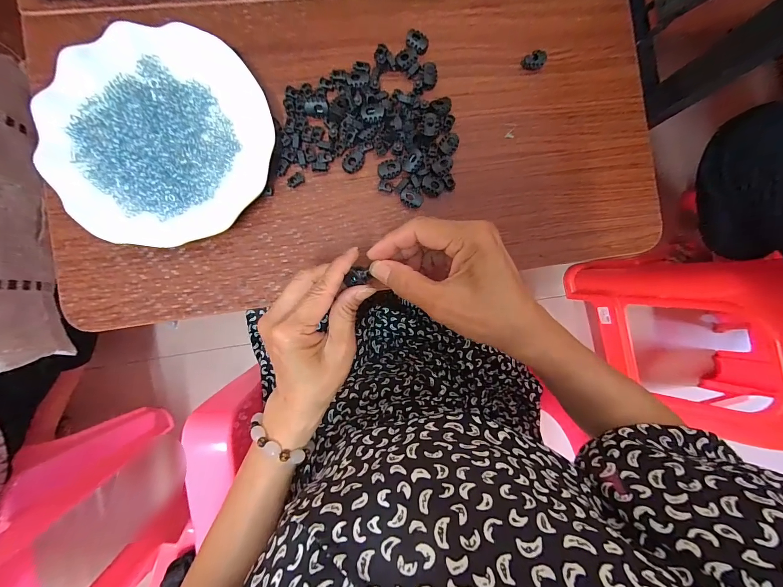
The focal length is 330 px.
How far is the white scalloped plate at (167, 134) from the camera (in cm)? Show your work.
Edge pixels: (37, 134), (274, 134)
Actual span ~ 20.6 cm
Span in the image = 274 - 37 = 237 px
Depth = focal length * actual span / span in the image = 330 * 20.6 / 237 = 28.7 cm
